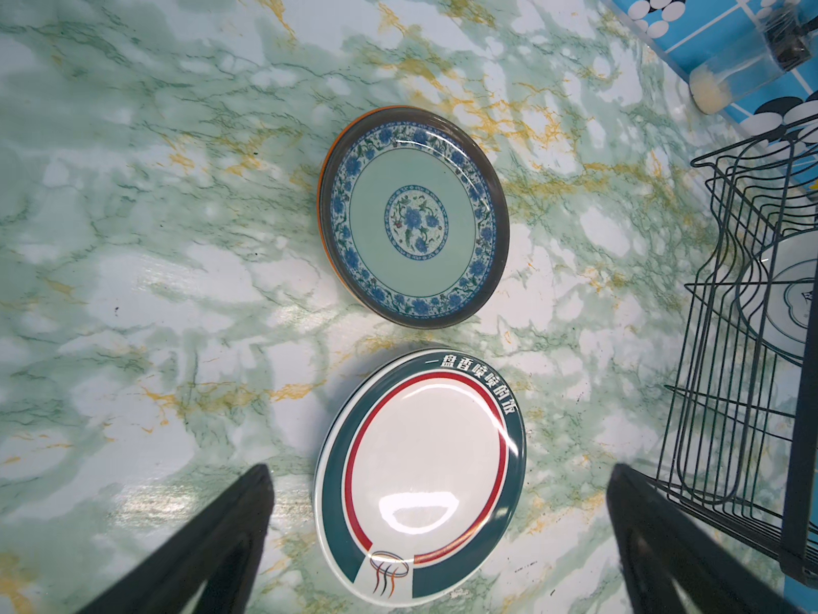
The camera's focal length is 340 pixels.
**lateral delta fingertips to the plate at (x=422, y=463)
In cm, please. No need to be exact.**
Close to 1 centimeter to the left.

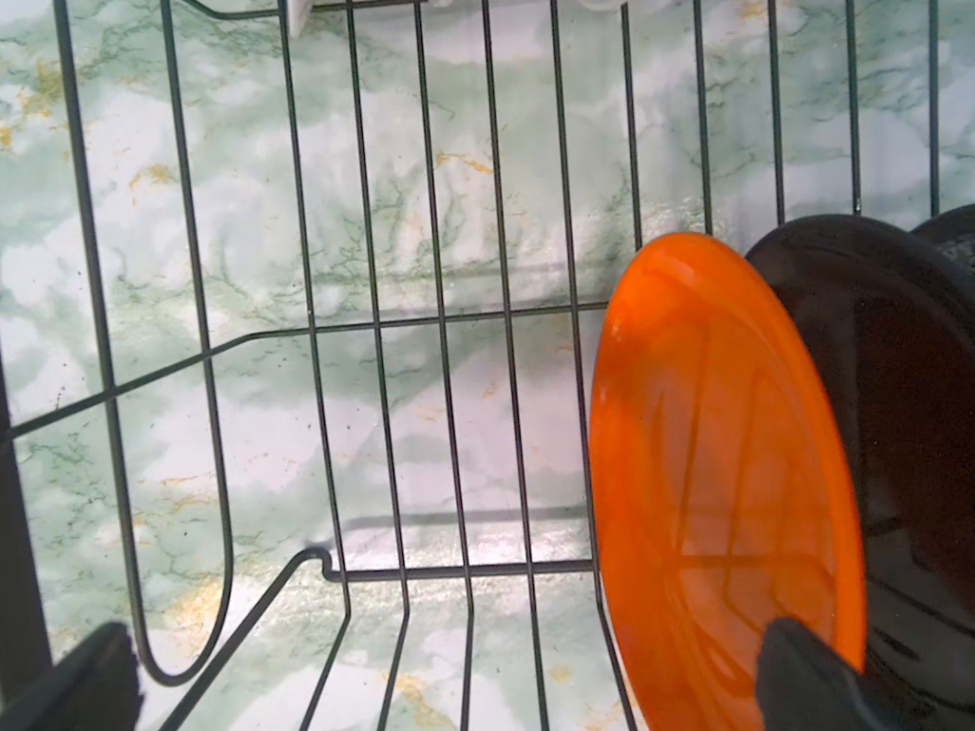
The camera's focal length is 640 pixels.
**lateral delta fingertips to the dish rack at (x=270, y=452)
In cm, please. No need to be exact.**
Close to 7 centimeters to the left.

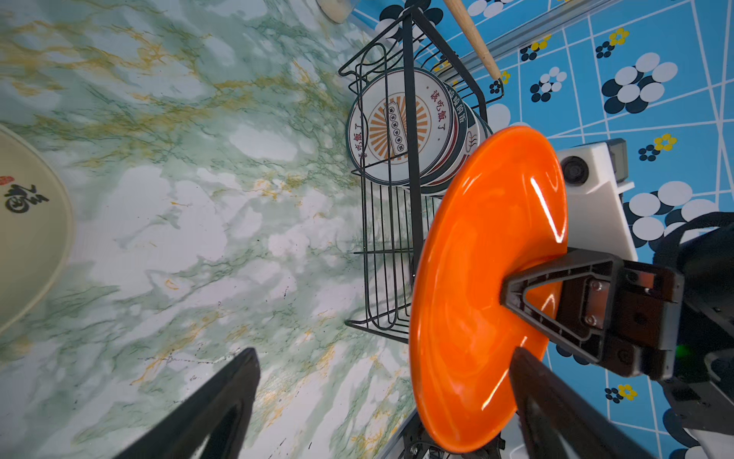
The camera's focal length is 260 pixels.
**lateral delta fingertips to the orange plate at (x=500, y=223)
In cm, please. No need to be exact.**
Close to 7 centimeters to the right.

